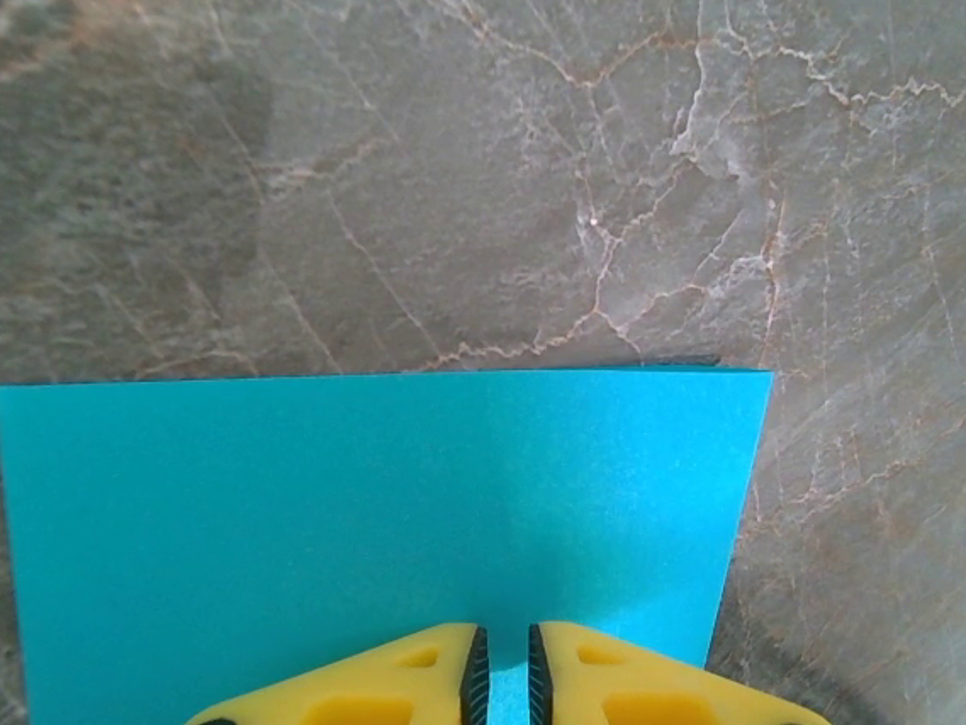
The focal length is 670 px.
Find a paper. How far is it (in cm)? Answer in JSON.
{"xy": [224, 537], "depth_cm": 6.9}
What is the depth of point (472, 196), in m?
0.074
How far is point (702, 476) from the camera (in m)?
0.099
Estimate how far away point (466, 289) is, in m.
0.077
